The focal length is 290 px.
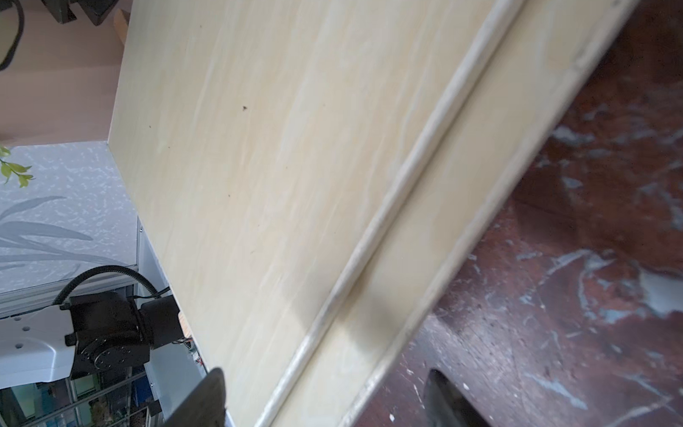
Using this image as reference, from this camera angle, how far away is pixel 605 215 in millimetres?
115

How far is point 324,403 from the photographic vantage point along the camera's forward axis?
4.09 inches

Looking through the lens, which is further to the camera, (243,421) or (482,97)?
(243,421)

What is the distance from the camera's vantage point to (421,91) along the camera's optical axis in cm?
8.3

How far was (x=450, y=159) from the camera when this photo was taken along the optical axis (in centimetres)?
8.0

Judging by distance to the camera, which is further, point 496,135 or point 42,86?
point 42,86

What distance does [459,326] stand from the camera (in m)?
0.157

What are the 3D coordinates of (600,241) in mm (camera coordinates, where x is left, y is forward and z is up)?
(-99, 116, -10)

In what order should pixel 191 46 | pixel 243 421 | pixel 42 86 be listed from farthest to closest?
pixel 42 86 > pixel 191 46 > pixel 243 421

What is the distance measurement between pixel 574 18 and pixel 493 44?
1.5 centimetres

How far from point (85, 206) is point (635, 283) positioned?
2.497 ft

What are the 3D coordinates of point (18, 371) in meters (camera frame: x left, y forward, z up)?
(0.326, 0.264, -0.149)

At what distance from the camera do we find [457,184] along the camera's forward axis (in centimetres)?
7.9

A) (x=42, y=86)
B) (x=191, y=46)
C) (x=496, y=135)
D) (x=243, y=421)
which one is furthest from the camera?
(x=42, y=86)

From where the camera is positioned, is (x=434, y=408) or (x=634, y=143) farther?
(x=634, y=143)

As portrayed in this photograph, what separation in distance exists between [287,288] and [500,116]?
3.52 inches

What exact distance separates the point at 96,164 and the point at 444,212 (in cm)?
66.1

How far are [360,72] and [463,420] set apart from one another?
0.097 m

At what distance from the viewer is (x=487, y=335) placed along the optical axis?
148mm

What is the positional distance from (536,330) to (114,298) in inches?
18.26

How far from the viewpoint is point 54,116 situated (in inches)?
11.47

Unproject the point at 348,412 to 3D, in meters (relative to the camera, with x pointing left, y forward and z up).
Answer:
(-0.002, 0.098, -0.064)

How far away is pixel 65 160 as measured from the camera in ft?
1.573
